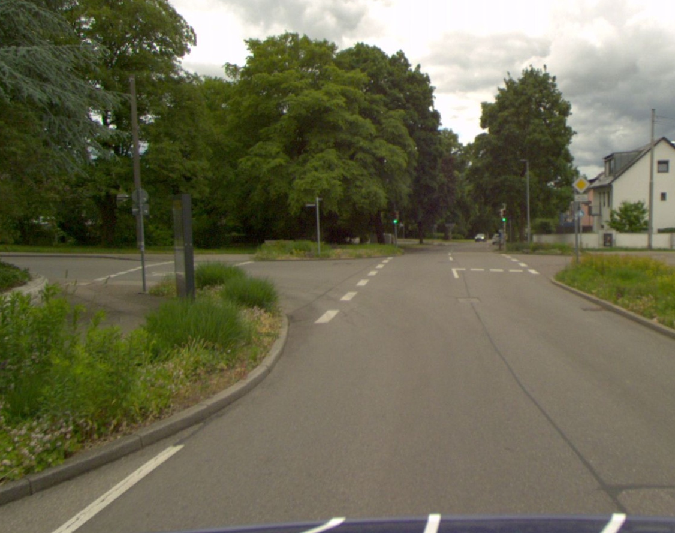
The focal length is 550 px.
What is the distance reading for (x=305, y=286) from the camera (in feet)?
56.9

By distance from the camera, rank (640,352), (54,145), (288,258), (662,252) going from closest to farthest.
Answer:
(640,352)
(54,145)
(288,258)
(662,252)

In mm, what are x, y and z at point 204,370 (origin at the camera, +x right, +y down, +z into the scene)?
(-1424, 1183, 6693)

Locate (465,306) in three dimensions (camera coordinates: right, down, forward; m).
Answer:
(3.15, 0.95, 12.72)

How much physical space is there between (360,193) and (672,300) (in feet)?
87.8

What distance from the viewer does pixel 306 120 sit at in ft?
127

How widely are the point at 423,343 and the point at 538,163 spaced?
32.2m

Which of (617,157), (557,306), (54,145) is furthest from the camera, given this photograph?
(617,157)

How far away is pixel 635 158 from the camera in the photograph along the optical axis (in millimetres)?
42853

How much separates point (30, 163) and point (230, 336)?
4.61 meters

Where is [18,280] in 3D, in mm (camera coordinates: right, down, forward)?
(-6374, 245, 12795)

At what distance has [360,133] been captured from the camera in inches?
1532

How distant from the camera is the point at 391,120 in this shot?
3992cm

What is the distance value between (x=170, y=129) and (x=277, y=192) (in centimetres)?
685

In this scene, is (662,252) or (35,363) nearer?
(35,363)

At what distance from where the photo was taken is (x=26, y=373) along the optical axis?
5.16m

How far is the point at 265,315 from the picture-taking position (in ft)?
35.5

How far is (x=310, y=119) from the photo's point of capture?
39351 millimetres

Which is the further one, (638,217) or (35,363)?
(638,217)

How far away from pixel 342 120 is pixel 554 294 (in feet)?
79.3

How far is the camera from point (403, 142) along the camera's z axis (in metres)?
39.9

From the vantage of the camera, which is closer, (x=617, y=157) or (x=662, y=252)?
(x=662, y=252)

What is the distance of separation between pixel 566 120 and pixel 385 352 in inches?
1438
